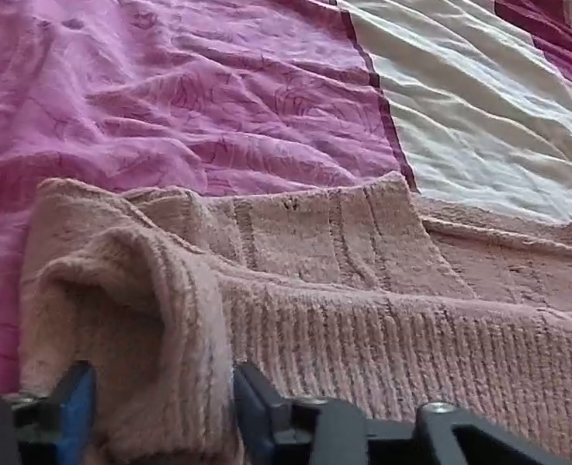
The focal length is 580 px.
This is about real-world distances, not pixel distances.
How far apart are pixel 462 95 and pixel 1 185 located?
0.39m

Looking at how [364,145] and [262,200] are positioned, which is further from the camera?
[364,145]

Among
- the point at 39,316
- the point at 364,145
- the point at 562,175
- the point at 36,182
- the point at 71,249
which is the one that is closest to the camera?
the point at 39,316

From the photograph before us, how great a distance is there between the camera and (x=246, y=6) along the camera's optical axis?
53.0cm

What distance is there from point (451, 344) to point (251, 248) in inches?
4.15

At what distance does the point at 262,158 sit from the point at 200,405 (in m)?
0.21

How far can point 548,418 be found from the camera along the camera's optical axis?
7.84 inches

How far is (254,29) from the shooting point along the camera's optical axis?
0.49 meters

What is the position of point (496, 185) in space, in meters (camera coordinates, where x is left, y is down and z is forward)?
(-0.149, -0.032, 0.388)

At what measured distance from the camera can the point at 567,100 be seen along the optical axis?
565 millimetres

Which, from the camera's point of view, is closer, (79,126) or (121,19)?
(79,126)

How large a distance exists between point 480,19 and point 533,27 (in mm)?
147

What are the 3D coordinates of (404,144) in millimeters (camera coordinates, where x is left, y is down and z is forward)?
(-85, -61, 401)

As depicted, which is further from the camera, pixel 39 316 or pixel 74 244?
pixel 74 244

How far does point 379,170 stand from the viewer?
0.36 meters

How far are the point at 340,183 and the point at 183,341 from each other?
0.21m

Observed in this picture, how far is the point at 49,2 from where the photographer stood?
1.390 feet

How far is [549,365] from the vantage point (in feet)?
0.69

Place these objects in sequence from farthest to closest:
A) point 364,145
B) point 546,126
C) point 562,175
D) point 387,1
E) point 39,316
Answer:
1. point 387,1
2. point 546,126
3. point 562,175
4. point 364,145
5. point 39,316

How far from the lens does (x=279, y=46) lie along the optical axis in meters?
0.47

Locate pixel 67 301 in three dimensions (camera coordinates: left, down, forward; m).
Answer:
(0.068, 0.022, 0.172)

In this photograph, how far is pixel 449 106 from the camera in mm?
449

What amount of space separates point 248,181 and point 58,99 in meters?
0.11
